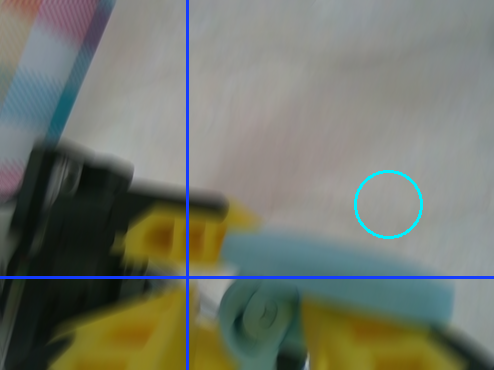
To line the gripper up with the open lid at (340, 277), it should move 1 in right and 1 in up.
